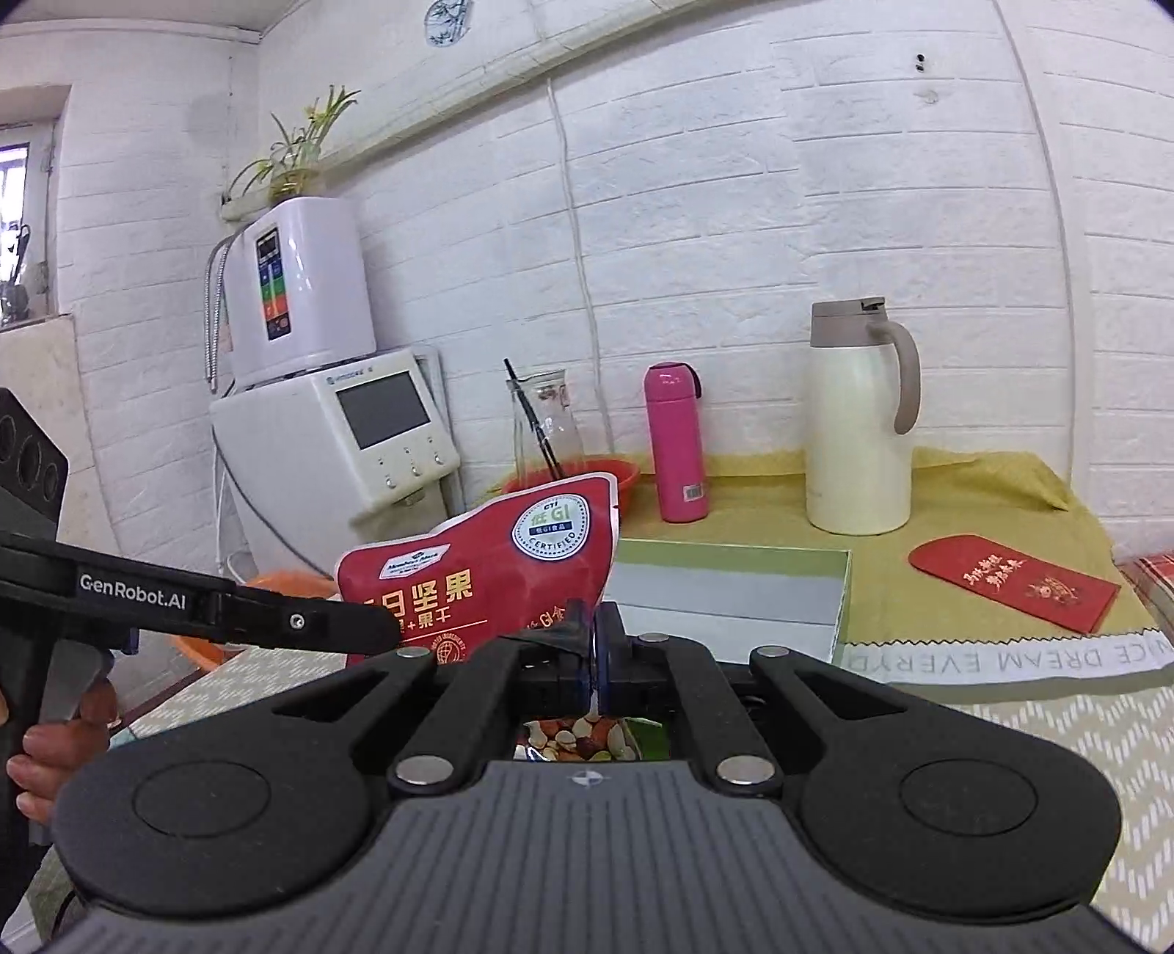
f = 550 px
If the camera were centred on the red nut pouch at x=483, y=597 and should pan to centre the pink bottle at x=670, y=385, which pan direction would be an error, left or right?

left

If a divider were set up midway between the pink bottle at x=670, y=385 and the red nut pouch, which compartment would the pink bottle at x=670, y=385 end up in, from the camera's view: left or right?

right

